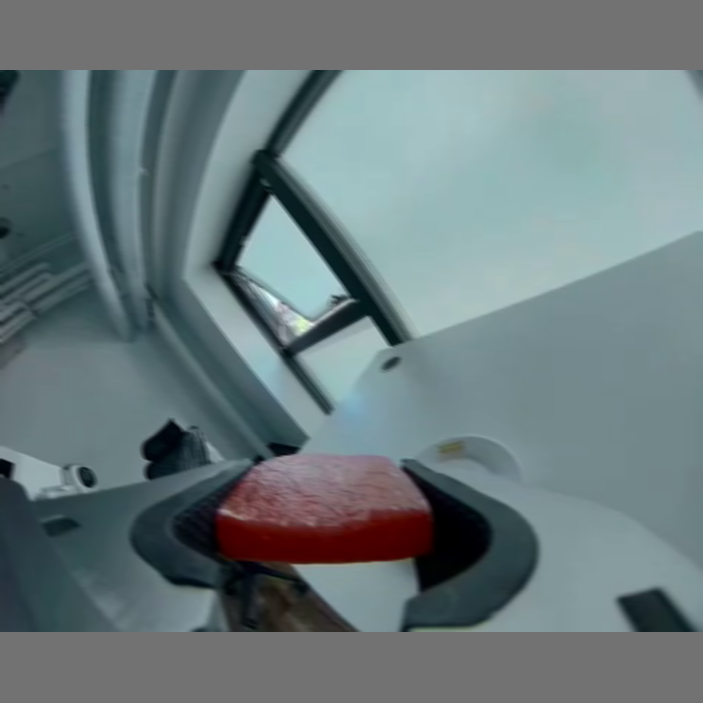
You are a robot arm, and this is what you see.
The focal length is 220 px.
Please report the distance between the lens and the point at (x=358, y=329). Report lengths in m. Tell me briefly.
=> Roughly 1.18 m.
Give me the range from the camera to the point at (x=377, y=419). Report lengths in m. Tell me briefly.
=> The camera is 0.43 m from the point at (x=377, y=419).
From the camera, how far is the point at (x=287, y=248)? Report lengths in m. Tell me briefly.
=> Its depth is about 1.25 m.
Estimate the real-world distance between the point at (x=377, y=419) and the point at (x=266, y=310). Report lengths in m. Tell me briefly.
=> It's about 1.41 m.
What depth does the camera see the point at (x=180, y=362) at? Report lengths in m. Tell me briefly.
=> It's about 1.87 m away.
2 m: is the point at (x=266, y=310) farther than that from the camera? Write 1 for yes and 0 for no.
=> 0
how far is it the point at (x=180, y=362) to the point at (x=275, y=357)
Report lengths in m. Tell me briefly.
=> It comes to 1.23 m.
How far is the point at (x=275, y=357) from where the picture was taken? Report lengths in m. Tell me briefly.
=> Close to 1.57 m.
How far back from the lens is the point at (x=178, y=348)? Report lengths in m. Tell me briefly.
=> Depth: 1.58 m.
